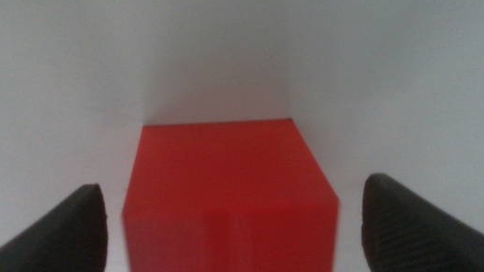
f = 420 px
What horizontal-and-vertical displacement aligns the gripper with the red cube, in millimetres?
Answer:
left: 3 millimetres; up: 9 millimetres
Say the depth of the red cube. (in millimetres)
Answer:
106 millimetres
